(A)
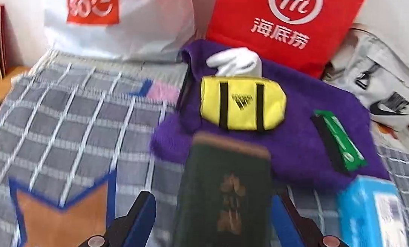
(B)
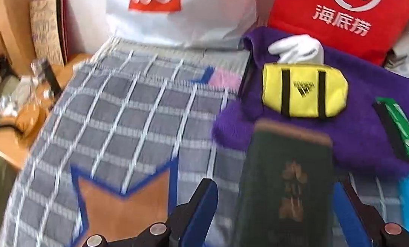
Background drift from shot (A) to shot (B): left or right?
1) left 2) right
2)
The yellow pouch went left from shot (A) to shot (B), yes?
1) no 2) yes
1)
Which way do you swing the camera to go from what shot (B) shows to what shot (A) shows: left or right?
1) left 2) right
2)
